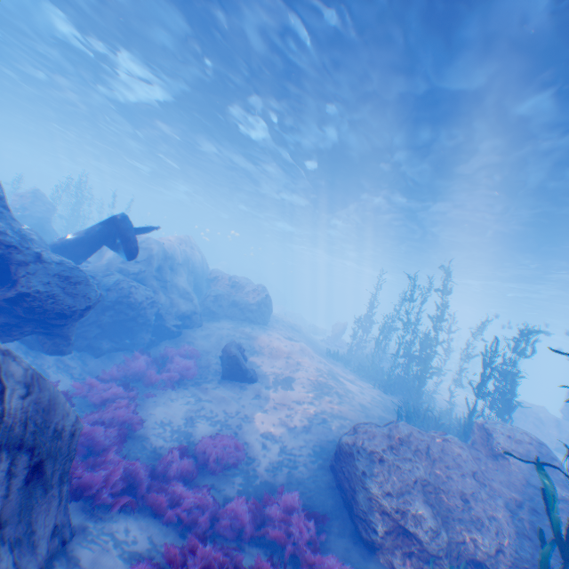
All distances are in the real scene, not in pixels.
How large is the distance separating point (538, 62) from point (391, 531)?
1382 centimetres

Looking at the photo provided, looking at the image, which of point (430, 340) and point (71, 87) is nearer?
point (430, 340)

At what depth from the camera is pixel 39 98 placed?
82.3 ft

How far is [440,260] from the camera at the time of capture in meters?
31.3

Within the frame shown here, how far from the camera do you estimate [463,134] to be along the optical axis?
12.7 m

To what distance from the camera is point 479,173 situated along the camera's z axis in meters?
14.9

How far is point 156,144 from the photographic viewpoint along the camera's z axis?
26438mm

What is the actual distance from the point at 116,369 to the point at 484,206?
22.0 m

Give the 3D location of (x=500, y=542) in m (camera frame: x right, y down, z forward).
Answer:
(4.81, 5.77, 6.35)

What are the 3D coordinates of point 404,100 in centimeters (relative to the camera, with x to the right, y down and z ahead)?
(503, -773, 1198)

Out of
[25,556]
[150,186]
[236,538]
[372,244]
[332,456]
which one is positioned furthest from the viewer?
[150,186]

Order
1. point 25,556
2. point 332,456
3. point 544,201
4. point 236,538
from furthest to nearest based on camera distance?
point 544,201 > point 332,456 > point 236,538 > point 25,556

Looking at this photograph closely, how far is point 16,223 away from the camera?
8.20m

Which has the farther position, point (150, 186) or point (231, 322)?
point (150, 186)

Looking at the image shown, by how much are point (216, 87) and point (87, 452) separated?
55.6 ft

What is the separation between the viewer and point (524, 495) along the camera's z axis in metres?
7.48

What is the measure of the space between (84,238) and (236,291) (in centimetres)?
1139

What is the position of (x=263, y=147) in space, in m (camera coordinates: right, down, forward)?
(-1.47, -9.65, 19.98)

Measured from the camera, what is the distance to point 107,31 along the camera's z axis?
13977mm

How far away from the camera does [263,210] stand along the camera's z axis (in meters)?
35.9

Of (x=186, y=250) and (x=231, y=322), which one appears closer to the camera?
(x=231, y=322)

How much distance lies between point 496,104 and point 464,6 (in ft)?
13.3

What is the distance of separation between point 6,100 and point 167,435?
38.9 meters
